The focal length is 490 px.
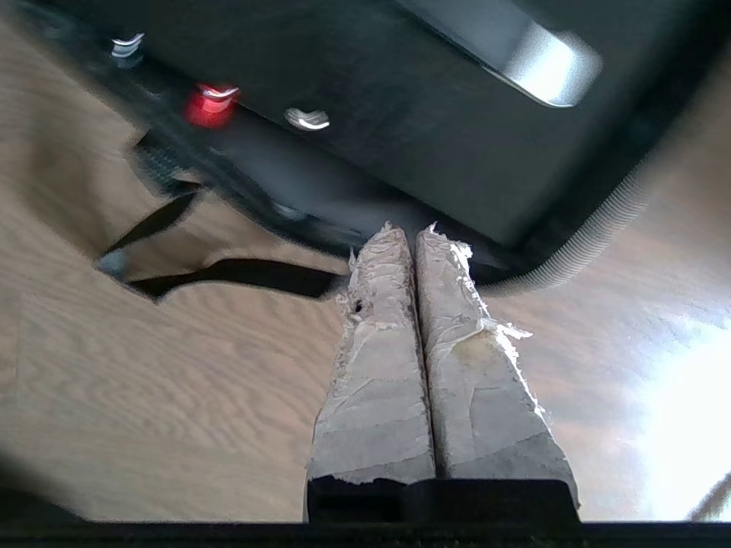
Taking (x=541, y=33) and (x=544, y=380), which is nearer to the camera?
(x=541, y=33)

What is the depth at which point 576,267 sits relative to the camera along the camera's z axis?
0.44 meters

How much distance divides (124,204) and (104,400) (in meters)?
0.20

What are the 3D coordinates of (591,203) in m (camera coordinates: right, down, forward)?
(0.114, -0.036, 0.246)

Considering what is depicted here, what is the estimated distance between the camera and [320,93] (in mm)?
228

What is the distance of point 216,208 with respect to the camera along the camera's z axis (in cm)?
38.9

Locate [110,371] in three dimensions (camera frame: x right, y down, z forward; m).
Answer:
(-0.233, 0.089, 0.441)

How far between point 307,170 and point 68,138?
232mm

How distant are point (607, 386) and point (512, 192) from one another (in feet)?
1.11

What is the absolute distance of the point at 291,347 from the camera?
17.62 inches

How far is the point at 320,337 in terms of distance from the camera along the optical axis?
0.45 meters

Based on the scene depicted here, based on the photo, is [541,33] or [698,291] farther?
[698,291]

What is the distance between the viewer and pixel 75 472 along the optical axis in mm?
486

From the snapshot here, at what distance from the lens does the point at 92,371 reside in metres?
0.44

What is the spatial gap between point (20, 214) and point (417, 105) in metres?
0.33

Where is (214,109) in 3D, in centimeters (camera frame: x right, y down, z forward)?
(-6.9, -7.4, 22.0)

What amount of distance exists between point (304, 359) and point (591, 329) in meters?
0.28

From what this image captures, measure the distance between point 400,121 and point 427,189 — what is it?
3.7cm

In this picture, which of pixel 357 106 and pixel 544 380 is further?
pixel 544 380

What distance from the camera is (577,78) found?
9.29 inches

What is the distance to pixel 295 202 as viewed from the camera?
0.23 metres
